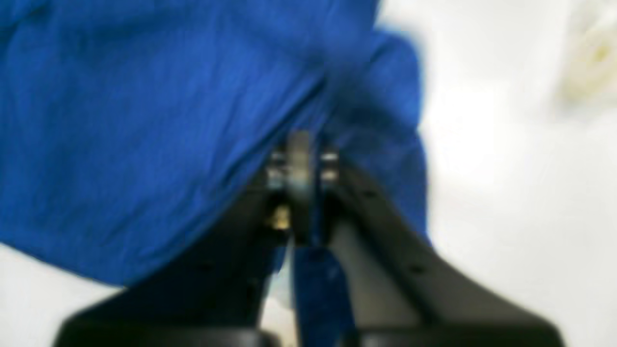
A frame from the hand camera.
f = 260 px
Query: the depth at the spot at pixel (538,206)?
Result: 18.9 centimeters
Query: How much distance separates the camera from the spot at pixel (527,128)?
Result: 18.8 centimeters
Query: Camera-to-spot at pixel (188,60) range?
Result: 19.7 centimeters
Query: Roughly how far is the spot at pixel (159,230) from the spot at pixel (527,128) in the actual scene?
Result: 28.3 centimeters
